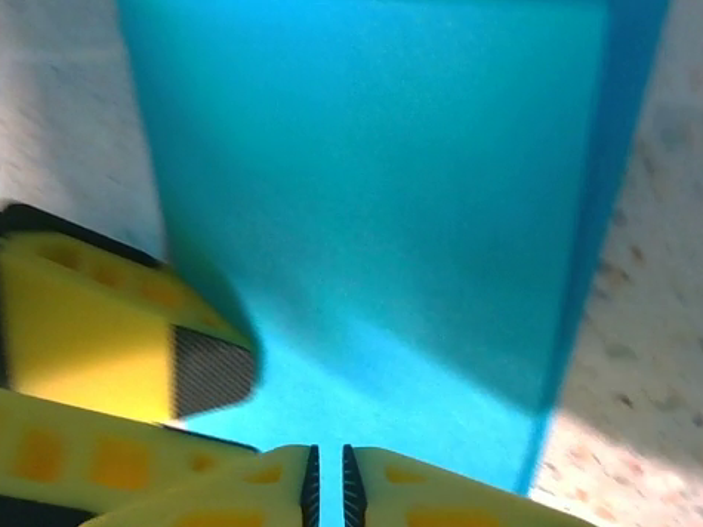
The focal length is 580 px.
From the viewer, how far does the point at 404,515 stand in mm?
67

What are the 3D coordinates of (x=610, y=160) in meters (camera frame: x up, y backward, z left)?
(0.014, -0.078, -0.034)

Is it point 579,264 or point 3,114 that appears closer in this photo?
point 579,264

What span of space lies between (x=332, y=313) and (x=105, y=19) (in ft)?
0.273

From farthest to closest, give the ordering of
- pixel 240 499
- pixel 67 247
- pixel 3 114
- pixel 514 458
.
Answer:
pixel 3 114 → pixel 67 247 → pixel 514 458 → pixel 240 499

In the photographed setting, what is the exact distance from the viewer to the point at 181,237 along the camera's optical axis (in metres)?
0.139

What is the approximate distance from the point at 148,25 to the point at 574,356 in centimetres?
10.3

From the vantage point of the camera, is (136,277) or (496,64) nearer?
(496,64)

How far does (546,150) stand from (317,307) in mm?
59

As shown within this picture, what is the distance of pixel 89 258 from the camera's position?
13.4 centimetres

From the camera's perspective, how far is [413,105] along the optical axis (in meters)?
0.093

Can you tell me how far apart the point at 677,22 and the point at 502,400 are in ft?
0.211

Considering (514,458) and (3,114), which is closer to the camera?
(514,458)

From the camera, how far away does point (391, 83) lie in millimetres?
94

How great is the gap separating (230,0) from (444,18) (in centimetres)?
4.1

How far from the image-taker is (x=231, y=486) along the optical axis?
7.3 centimetres

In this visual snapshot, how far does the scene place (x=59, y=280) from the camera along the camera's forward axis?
0.398 feet

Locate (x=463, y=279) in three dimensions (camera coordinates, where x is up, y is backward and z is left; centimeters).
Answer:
(-0.3, -10.0, -1.9)

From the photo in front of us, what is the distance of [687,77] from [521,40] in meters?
0.021

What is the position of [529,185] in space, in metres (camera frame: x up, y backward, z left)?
(0.012, -0.087, -0.026)

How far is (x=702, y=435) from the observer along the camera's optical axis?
0.085 m

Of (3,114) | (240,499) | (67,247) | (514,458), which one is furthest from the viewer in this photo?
(3,114)

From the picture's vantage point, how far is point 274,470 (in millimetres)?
79
